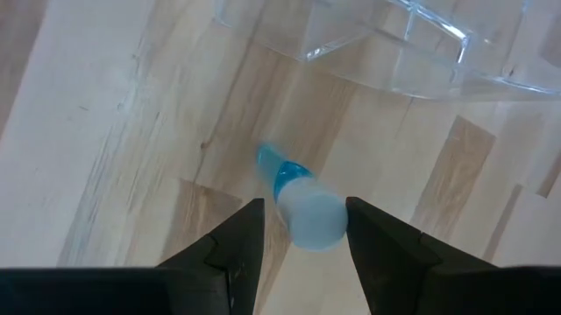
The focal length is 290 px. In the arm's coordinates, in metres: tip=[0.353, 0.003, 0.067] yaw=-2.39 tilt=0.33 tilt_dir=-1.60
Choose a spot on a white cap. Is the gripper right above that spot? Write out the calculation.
White cap: at (311, 220)
Going straight down, the gripper lands at: (308, 209)
Offset right in the picture ≈ -0.002 m
Offset up in the picture ≈ -0.001 m
Picture right, in the arm's axes = (cos(yaw), sin(yaw)) = (cos(-2.39), sin(-2.39)) = (-0.731, -0.683)
Picture up, in the arm's axes = (-sin(yaw), cos(yaw)) = (0.683, -0.731)
Move = offset right · picture right + offset up · picture up = -0.002 · (-0.731, -0.683) + (-0.001) · (0.683, -0.731) = (0.001, 0.002) m
Goal = tip + move = (0.353, 0.003) + (0.001, 0.002) = (0.354, 0.005) m
Length of the move = √(0.001² + 0.002²) = 0.002 m
Lined up (within 0.02 m)? 0.002 < 0.02, so yes
